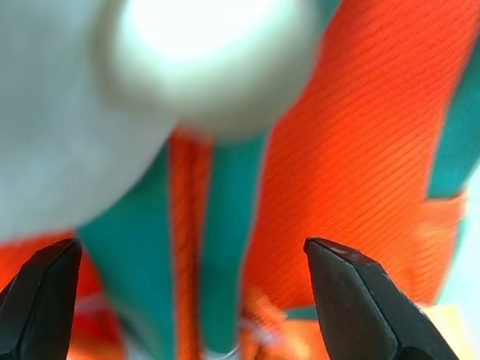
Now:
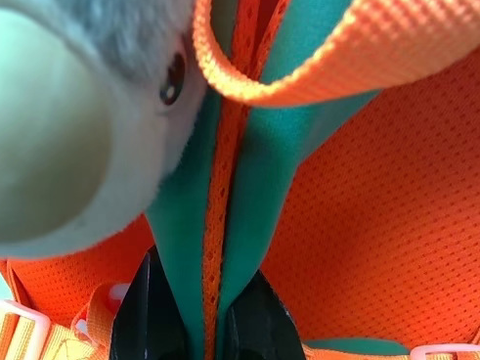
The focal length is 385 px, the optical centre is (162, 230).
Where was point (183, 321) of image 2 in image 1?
moved
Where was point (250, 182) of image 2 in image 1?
moved
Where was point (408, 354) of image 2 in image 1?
out of view
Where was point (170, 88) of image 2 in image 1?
moved
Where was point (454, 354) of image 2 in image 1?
out of view
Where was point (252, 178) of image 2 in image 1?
moved
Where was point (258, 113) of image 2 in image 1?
moved
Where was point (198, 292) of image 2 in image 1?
moved
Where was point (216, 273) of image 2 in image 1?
moved
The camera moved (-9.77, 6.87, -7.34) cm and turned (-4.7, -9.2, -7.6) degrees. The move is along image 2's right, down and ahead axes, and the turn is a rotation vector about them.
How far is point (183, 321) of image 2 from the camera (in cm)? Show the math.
Same point in image 1: it moved, so can't triangulate
Depth by eye ≈ 8.6 cm
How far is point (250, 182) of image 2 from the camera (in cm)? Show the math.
Same point in image 1: it moved, so can't triangulate
Depth by eye ≈ 7.2 cm
